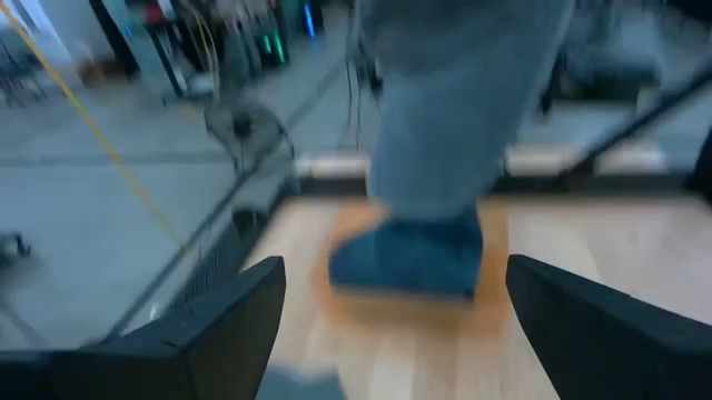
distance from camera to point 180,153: 325.4 centimeters
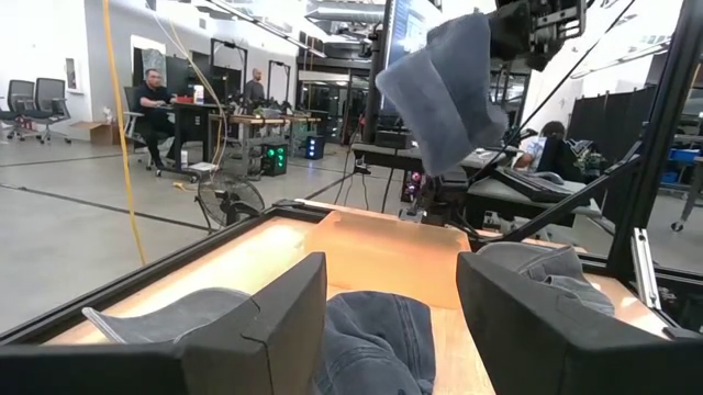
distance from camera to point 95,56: 553.7 centimeters
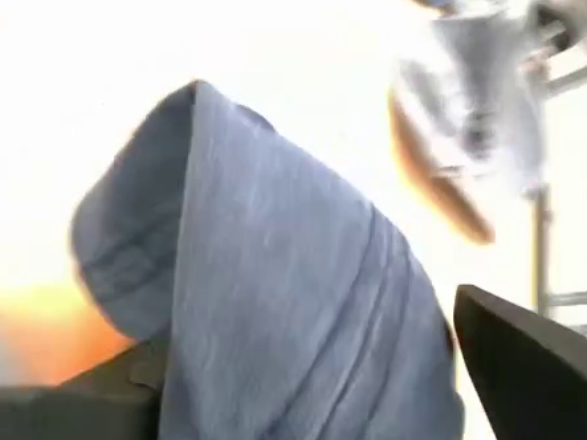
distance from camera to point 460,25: 43.1 centimeters
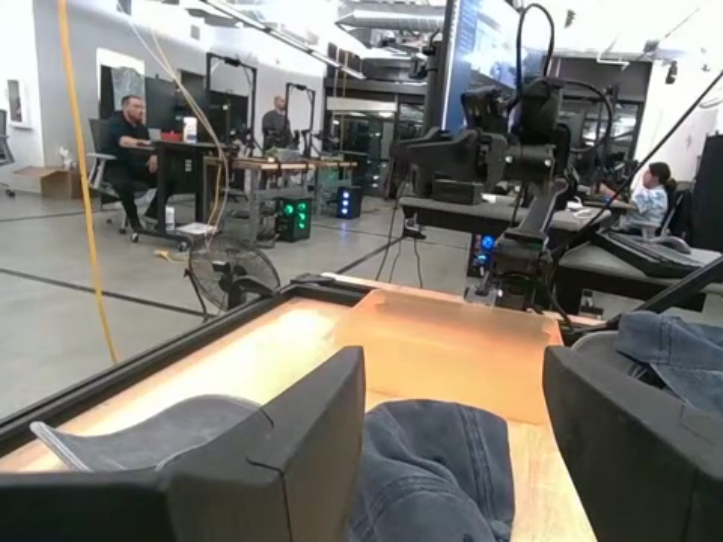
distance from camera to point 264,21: 573.4 centimeters
